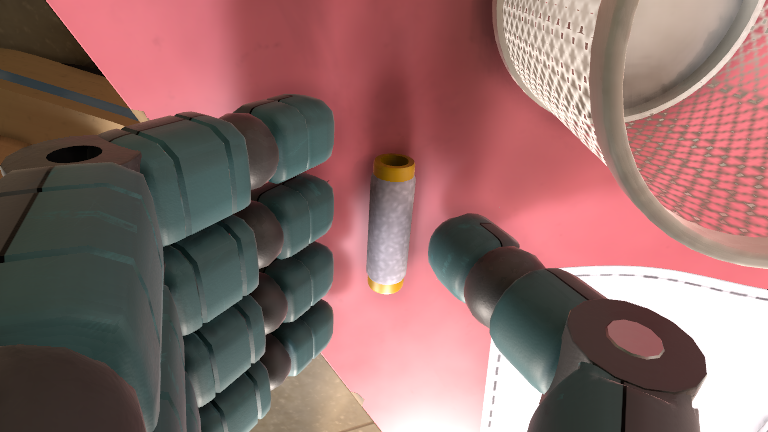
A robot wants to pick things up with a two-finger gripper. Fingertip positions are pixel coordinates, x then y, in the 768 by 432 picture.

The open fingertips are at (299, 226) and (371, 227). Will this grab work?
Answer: No

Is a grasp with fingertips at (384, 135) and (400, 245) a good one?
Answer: No

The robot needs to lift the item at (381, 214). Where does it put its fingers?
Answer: [[342, 218], [437, 223]]

